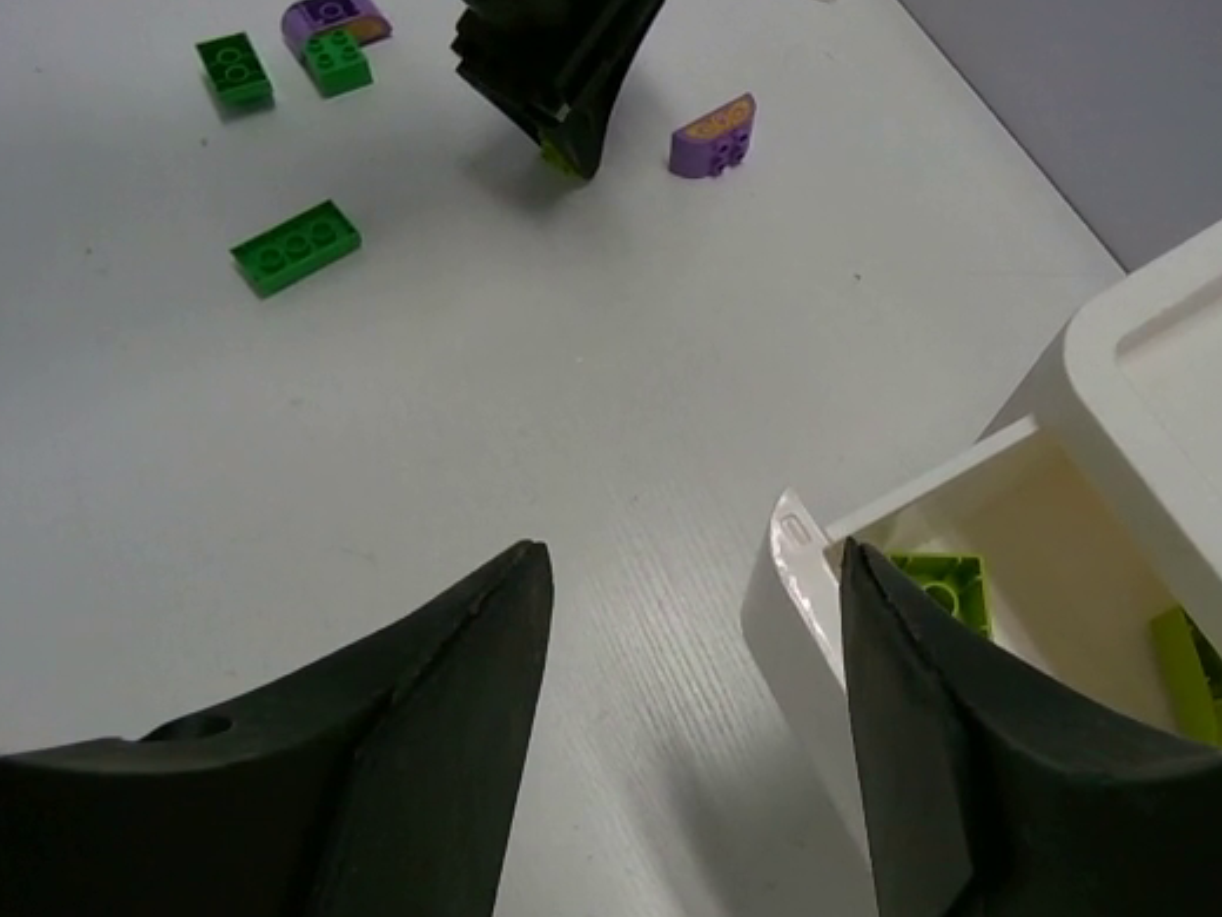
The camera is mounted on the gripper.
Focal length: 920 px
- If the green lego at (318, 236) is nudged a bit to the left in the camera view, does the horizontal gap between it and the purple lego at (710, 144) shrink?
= no
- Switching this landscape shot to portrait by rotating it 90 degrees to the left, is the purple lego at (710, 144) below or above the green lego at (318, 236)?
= above
